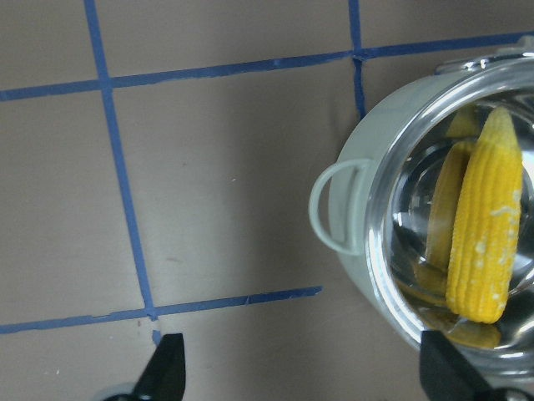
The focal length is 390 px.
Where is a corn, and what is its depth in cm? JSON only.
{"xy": [486, 220], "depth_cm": 32.5}
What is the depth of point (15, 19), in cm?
35.5
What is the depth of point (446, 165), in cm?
36.3
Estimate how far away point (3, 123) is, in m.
0.37
